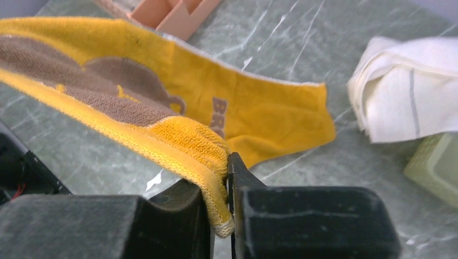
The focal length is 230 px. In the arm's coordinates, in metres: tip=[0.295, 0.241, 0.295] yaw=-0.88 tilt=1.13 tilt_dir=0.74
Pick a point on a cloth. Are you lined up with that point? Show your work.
Cloth: at (403, 83)
Where the gripper would land if lowered vertically: (247, 178)
Error right in the image ≈ 0.259 m
Error up in the image ≈ 0.147 m
Image right, in the arm's axes = (cos(yaw), sin(yaw)) = (cos(-0.88), sin(-0.88)) = (0.637, -0.771)
Image up, in the arm's axes = (-sin(yaw), cos(yaw)) = (0.771, 0.637)
Move = error right * image right + error up * image up = 0.259 * (0.637, -0.771) + 0.147 * (0.771, 0.637) = (0.278, -0.106) m
Target = tip + move = (0.295, 0.241) + (0.278, -0.106) = (0.573, 0.135) m
Length of the move = sqrt(0.278^2 + (-0.106)^2) = 0.298 m
Lined up (within 0.02 m)? 0.298 >= 0.02, so no
